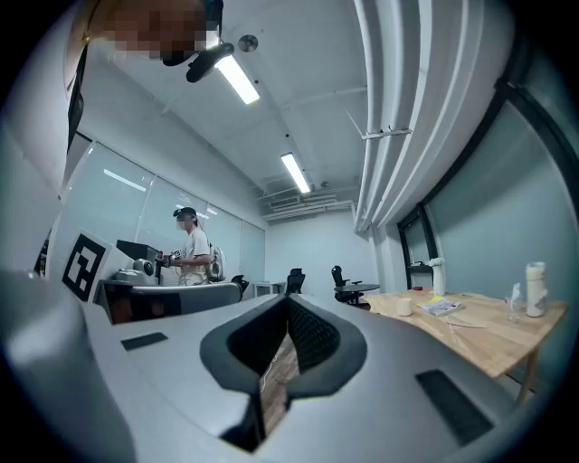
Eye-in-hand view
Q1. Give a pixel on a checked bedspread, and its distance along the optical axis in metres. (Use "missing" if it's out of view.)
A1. missing

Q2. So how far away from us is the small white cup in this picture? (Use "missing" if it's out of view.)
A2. The depth is 0.58 m.

